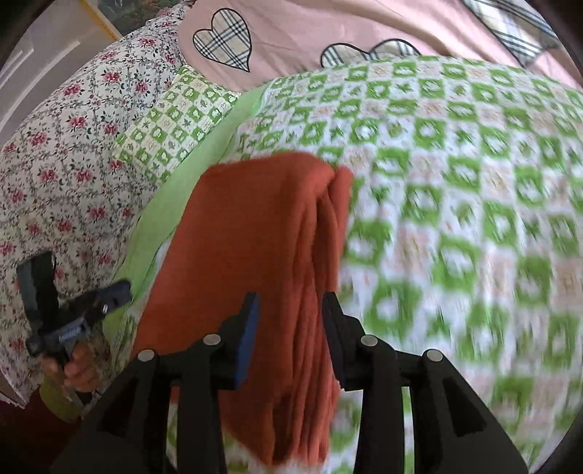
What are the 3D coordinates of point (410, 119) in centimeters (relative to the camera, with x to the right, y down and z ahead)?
(14.2, -14.5, 20.9)

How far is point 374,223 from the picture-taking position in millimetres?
188

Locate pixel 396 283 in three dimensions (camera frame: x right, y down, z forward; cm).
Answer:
(8.1, 3.1, 15.7)

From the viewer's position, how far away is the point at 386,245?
6.84 inches

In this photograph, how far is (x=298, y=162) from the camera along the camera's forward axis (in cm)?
20.0

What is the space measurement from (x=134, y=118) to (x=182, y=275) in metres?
0.558

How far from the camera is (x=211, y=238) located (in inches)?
8.10

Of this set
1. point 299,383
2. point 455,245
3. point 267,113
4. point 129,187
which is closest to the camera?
point 299,383

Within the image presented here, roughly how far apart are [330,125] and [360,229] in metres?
0.170

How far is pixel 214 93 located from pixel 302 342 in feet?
2.097

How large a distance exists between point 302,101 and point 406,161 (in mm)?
238

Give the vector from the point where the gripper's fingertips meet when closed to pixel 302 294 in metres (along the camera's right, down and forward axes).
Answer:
(0.007, -0.003, 0.014)

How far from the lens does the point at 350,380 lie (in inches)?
2.54

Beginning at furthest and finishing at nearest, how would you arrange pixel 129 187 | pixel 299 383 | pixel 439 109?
1. pixel 129 187
2. pixel 439 109
3. pixel 299 383

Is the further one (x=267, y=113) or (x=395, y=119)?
(x=267, y=113)

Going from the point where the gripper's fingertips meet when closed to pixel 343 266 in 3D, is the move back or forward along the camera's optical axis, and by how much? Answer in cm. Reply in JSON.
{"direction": "forward", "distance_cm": 5.7}

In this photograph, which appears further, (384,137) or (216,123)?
(216,123)

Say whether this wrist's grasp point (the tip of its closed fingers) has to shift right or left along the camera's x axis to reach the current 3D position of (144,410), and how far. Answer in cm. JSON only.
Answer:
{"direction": "left", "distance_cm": 4.3}

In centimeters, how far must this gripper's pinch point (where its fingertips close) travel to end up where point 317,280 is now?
3.1

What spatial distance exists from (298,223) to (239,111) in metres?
0.475

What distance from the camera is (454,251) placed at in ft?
0.468

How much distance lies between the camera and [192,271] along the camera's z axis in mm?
196

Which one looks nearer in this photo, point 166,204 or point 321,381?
point 321,381

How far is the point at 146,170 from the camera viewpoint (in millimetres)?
499

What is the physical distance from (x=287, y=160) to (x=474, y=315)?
0.693 ft

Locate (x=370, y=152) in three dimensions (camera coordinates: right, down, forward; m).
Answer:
(0.089, -0.100, 0.225)

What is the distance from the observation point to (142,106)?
0.447m
